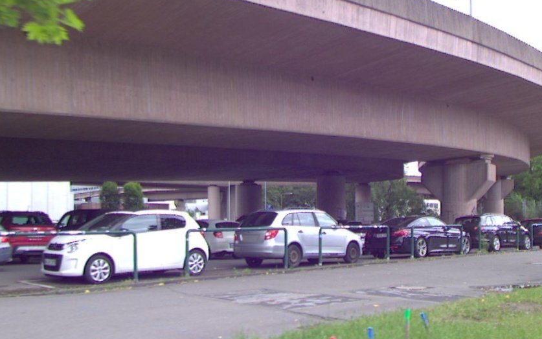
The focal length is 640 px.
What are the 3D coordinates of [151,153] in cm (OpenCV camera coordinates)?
(-569, -71, 3079)

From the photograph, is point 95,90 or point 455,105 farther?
point 455,105

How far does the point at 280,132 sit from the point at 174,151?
1080 centimetres

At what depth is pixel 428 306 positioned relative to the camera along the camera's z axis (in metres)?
8.68

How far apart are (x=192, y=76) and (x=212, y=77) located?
695mm

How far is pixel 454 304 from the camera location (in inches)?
349

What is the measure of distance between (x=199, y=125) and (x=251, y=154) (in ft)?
53.4

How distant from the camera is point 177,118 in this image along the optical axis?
60.6ft

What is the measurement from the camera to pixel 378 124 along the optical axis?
25.2 meters

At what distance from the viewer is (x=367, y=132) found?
967 inches

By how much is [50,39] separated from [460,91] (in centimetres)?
2611

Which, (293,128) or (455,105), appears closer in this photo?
(293,128)

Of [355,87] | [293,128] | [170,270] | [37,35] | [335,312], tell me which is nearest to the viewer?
[37,35]

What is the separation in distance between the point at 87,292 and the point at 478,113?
2609cm

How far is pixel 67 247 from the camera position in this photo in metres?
12.5

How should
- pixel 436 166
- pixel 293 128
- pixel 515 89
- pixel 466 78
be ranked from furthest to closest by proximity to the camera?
pixel 436 166 → pixel 515 89 → pixel 466 78 → pixel 293 128

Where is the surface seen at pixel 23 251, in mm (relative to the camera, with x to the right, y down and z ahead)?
(-6877, 2204, 17896)

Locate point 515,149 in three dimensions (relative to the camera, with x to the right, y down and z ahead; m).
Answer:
(14.79, -1.14, 38.81)

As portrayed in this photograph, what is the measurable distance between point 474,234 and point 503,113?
47.0 ft

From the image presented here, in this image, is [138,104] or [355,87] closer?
[138,104]

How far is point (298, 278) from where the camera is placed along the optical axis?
13.5 meters

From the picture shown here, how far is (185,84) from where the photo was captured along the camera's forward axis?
1876 cm

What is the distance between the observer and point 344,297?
10417mm
